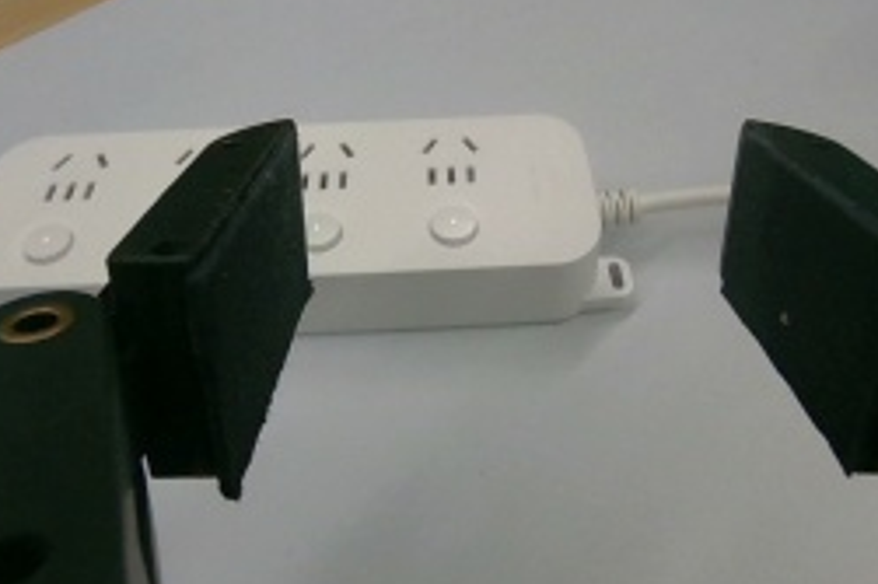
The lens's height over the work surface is 213 mm.
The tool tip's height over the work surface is 136 mm.
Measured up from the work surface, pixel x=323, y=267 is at 30 mm.
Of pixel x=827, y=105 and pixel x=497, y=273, pixel x=497, y=273 is higher.
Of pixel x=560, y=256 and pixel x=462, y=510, pixel x=462, y=510 is lower.
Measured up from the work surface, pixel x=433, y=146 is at 30 mm.
